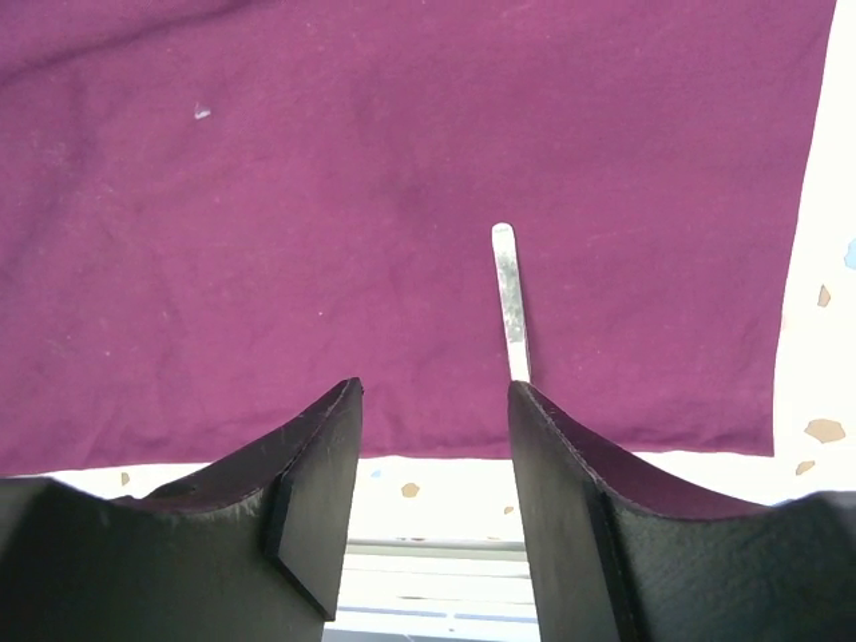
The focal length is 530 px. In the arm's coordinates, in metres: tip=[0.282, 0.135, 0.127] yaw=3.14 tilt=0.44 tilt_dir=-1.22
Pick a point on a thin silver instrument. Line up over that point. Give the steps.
Thin silver instrument: at (503, 233)
Going straight down, the gripper lands at: (475, 259)
Error right in the picture ≈ 0.012 m
Error up in the picture ≈ 0.014 m
Picture right, in the arm's axes = (cos(yaw), sin(yaw)) = (cos(3.14), sin(3.14)) = (-1.000, 0.002)
Picture up, in the arm's axes = (-sin(yaw), cos(yaw)) = (-0.002, -1.000)
Move = error right × picture right + error up × picture up = 0.012 × (-1.000, 0.002) + 0.014 × (-0.002, -1.000) = (-0.012, -0.014) m
New position = tip + move = (0.282, 0.135) + (-0.012, -0.014) = (0.270, 0.121) m
Length of the move = √((-0.012)² + (-0.014)²) = 0.018 m
Lined up before the move (within 0.02 m)? 0.018 < 0.02, so yes
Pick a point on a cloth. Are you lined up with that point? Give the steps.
Cloth: at (254, 194)
Going straight down, the gripper lands at: (475, 259)
Error right in the picture ≈ -0.107 m
Error up in the picture ≈ 0.029 m
Picture right, in the arm's axes = (cos(yaw), sin(yaw)) = (cos(3.14), sin(3.14)) = (-1.000, 0.002)
Picture up, in the arm's axes = (-sin(yaw), cos(yaw)) = (-0.002, -1.000)
Move = error right × picture right + error up × picture up = -0.107 × (-1.000, 0.002) + 0.029 × (-0.002, -1.000) = (0.107, -0.029) m
New position = tip + move = (0.282, 0.135) + (0.107, -0.029) = (0.389, 0.106) m
Length of the move = √(0.107² + (-0.029)²) = 0.111 m
Lined up (within 0.02 m)? 0.111 ≥ 0.02, so no
